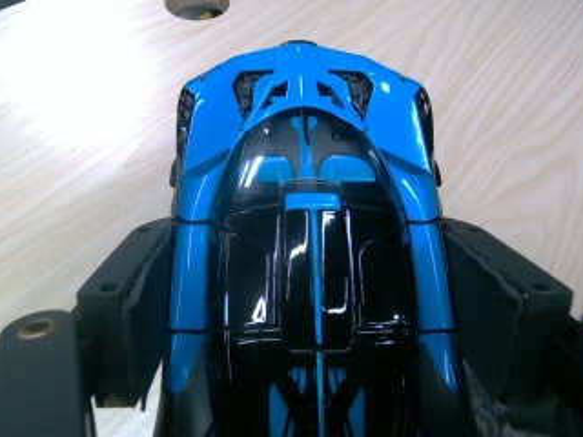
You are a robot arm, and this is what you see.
From the camera, how far is the glossy blue-and-black toy car at pixel (308, 226) in inches? Just the number.
3.1
I need the actual distance from the point at (221, 28) to the point at (543, 37), not the on-screen one. (Unit: inches) Just the number.
9.9
Depth of the point at (399, 59) from the viewer in inches? Just the number.
11.3
How much distance separates the camera from the point at (543, 37) in inches? Just the number.
12.7
Depth to the point at (173, 295), please. (Unit: inches) Just the number.
3.1
